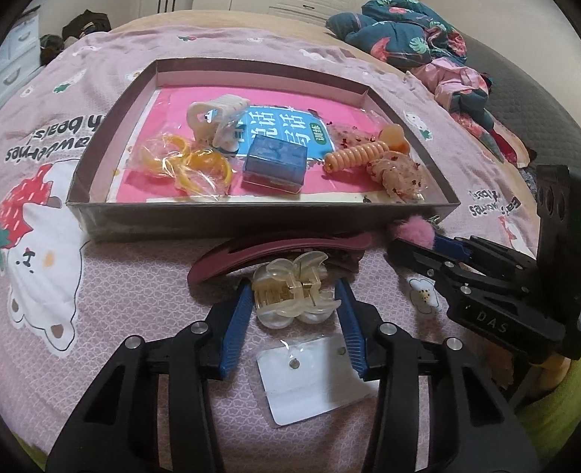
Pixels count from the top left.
Please determine how far apart the spot at (x=276, y=165) and the maroon barrette at (x=278, y=249) are. Roughly is fine. Best guess: 7 cm.
Camera distance of the point at (x=392, y=288)? Roughly is fine. 15 cm or so.
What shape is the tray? Rectangular with rounded corners
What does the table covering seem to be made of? It seems to be made of printed fabric.
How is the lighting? Bright enough to see clearly
Measure the straight-line distance from the point at (x=279, y=92) to the point at (x=345, y=176). Roughly is fine. approx 16 cm
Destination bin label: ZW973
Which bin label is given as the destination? The destination bin label is ZW973.
how about the maroon barrette at (x=278, y=249), is it farther than 6 cm from the camera
Write 1 for yes and 0 for no. 1
